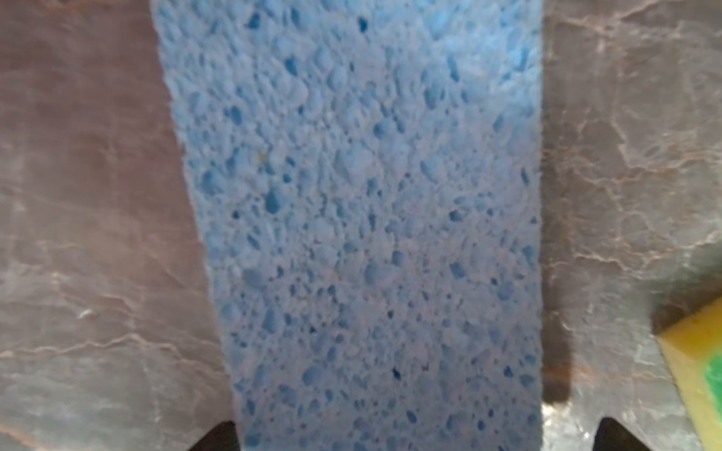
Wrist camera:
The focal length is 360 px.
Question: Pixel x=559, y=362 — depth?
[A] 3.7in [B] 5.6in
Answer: A

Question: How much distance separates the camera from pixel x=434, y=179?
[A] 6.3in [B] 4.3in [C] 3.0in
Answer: C

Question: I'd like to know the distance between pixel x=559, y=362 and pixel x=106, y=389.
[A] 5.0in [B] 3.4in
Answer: A

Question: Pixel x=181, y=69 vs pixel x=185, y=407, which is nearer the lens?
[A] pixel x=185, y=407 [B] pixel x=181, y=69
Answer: B

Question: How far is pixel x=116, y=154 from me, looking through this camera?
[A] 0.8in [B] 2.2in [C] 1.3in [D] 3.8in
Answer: D

